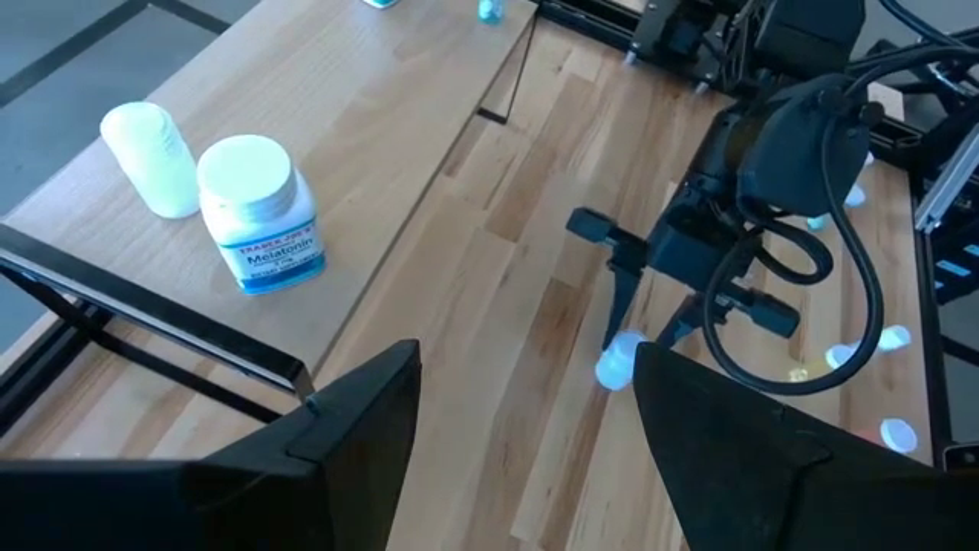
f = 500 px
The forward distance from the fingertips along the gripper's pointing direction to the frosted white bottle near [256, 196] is 11.7 cm.
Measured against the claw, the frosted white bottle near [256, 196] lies left.
